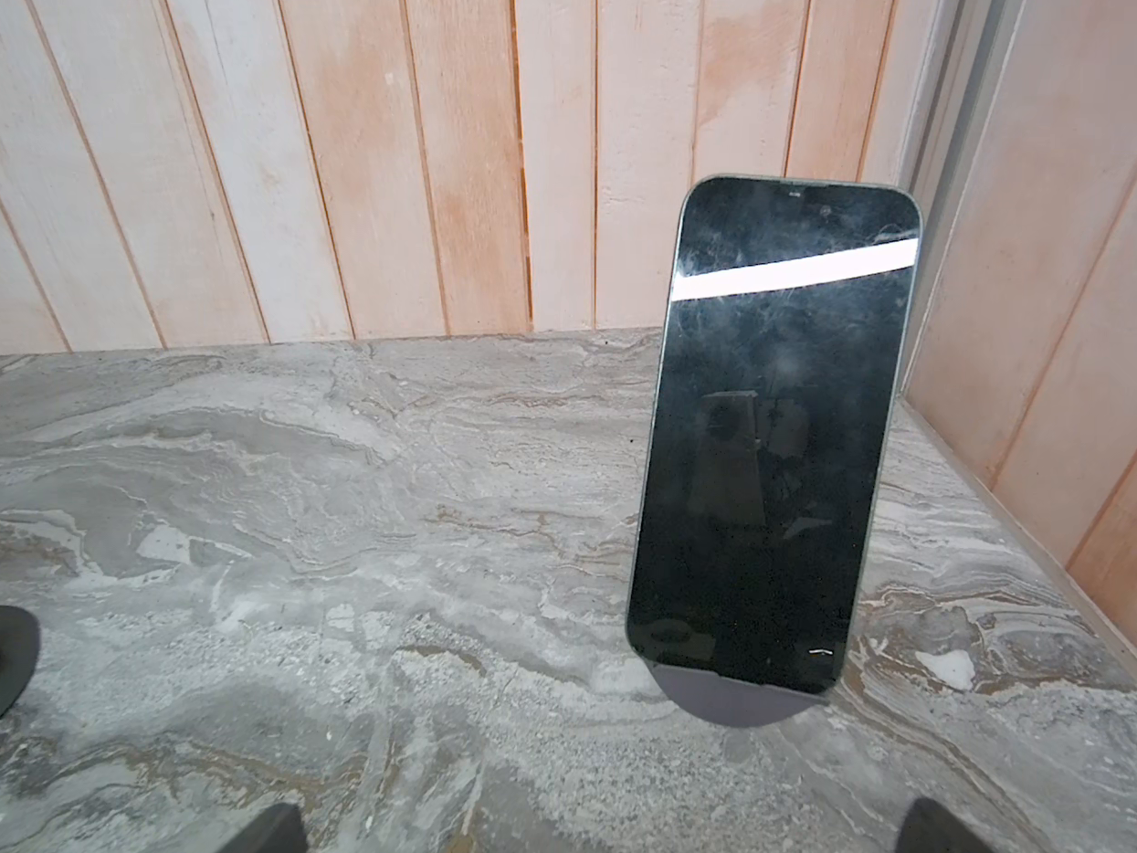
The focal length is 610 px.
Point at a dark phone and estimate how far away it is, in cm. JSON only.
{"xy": [784, 333], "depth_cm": 18.8}
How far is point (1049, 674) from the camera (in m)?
0.242
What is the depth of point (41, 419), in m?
0.390
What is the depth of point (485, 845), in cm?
19.5
